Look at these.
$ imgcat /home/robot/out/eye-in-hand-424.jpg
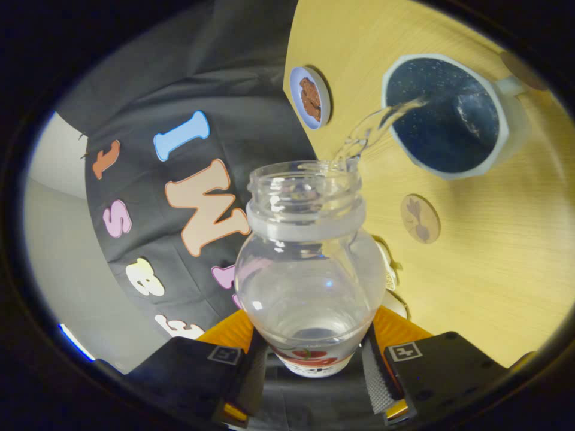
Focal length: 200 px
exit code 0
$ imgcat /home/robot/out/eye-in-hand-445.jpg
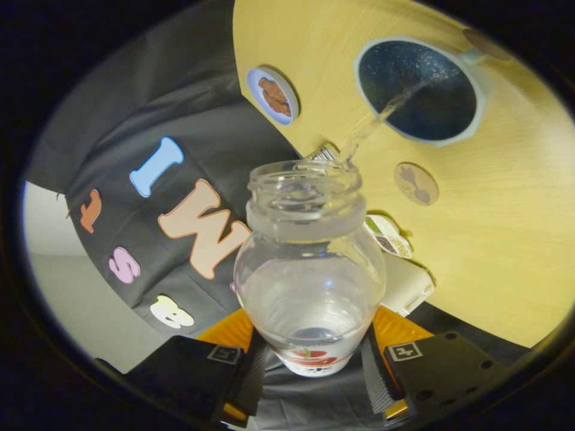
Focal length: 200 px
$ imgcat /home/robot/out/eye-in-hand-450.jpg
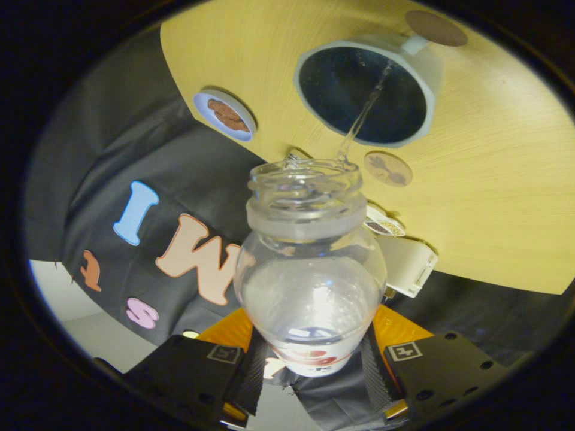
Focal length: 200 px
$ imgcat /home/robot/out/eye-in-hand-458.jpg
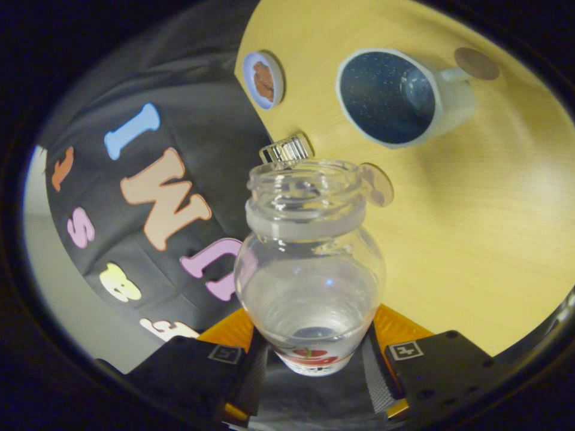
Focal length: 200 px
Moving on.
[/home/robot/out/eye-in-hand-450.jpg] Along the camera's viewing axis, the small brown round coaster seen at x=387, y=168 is 26.5 cm out.
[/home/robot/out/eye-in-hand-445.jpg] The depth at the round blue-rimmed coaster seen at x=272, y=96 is 38.8 cm.
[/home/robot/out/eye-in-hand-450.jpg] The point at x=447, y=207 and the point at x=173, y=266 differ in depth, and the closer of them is the point at x=447, y=207.
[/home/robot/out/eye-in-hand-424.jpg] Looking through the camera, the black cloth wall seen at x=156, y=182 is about 73.6 cm away.
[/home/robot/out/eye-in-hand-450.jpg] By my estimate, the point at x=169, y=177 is 69.3 cm from the camera.
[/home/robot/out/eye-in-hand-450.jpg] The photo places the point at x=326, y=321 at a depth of 6.8 cm.
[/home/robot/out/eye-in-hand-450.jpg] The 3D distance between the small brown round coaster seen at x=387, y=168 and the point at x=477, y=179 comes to 14.2 cm.
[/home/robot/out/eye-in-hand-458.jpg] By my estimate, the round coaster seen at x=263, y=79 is 36.1 cm from the camera.
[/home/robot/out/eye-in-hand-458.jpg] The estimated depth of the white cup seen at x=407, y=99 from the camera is 12.6 cm.
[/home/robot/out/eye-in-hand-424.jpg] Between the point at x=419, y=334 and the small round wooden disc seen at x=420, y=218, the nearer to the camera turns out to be the point at x=419, y=334.
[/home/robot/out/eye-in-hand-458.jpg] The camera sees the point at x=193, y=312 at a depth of 77.4 cm.
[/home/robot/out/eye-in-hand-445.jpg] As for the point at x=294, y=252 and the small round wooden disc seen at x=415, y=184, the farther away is the small round wooden disc seen at x=415, y=184.
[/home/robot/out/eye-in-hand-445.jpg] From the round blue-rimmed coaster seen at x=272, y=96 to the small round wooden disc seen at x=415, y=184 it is 38.7 cm.
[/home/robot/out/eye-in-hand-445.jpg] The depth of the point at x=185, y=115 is 68.0 cm.
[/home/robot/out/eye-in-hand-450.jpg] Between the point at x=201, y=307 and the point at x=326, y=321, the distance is 87.0 cm.
